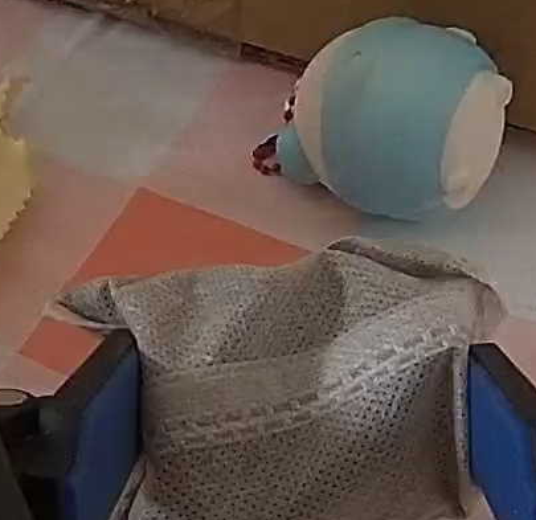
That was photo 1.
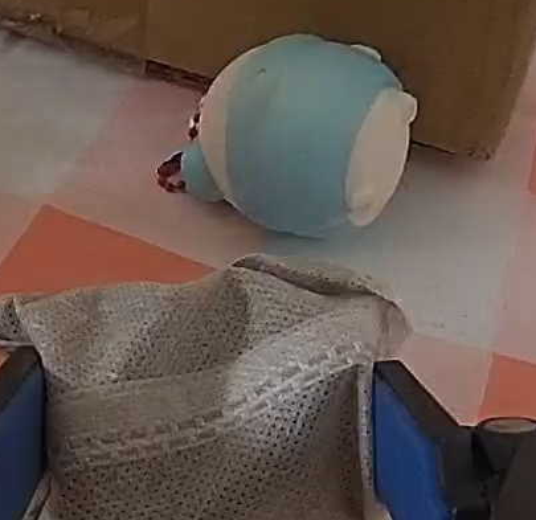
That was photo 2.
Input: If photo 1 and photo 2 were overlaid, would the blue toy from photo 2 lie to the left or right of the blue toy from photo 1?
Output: left
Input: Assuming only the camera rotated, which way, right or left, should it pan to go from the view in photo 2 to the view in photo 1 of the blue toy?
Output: left
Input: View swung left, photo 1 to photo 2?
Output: no
